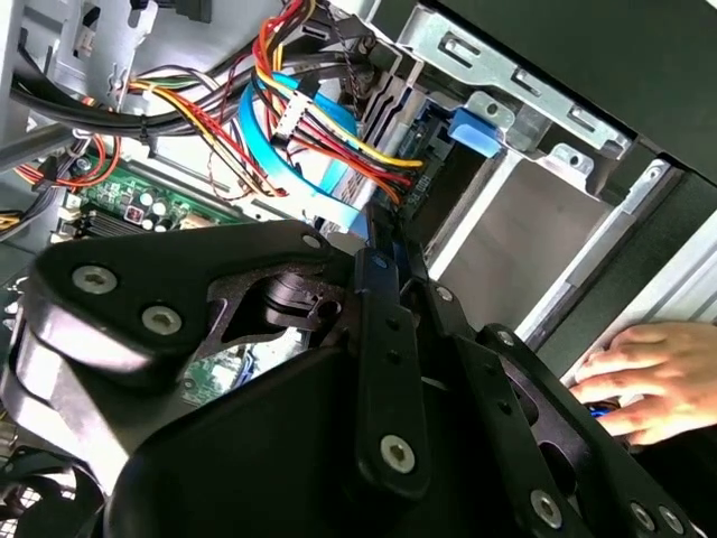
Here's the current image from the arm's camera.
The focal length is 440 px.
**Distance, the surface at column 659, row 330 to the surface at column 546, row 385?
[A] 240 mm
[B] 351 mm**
B

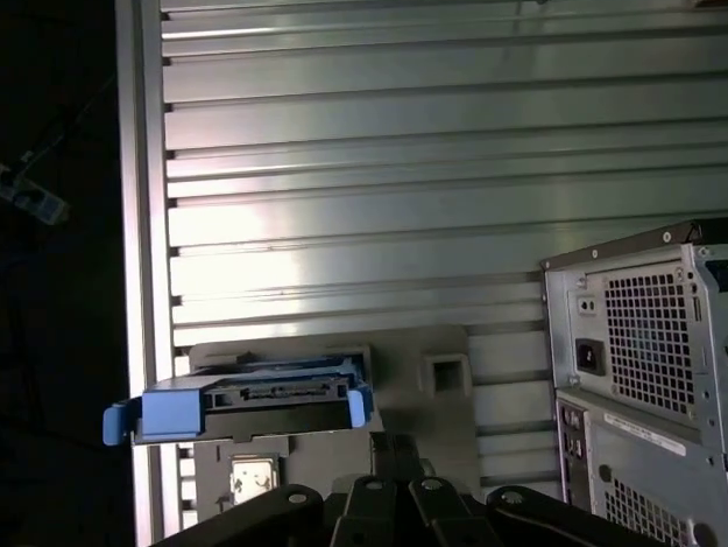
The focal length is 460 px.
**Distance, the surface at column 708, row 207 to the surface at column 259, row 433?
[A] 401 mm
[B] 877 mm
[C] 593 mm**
A

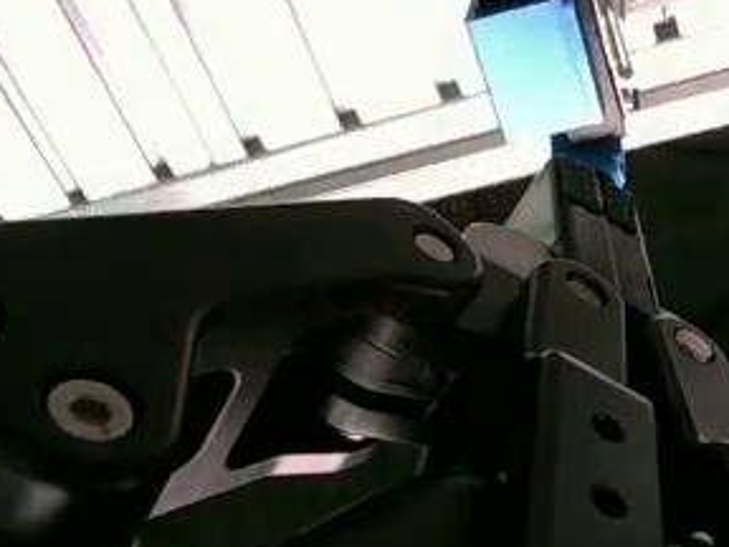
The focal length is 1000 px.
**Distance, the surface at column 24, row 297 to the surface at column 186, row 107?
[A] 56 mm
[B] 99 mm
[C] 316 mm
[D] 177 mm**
C

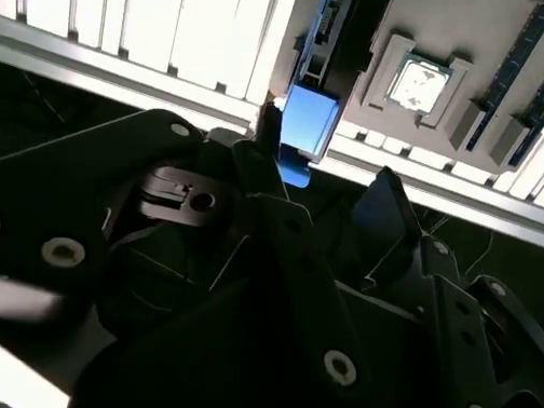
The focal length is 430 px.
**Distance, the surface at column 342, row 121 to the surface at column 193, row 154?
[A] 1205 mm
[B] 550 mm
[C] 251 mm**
C

